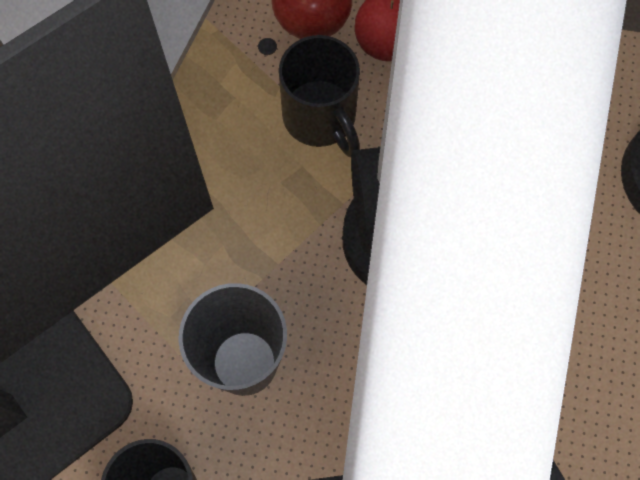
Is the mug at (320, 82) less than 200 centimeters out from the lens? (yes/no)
yes
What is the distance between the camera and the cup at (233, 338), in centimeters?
approximately 75.6 centimeters
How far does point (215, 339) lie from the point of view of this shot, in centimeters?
approximately 73.3 centimeters
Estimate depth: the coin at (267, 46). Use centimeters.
approximately 85.5 centimeters
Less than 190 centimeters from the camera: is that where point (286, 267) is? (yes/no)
yes
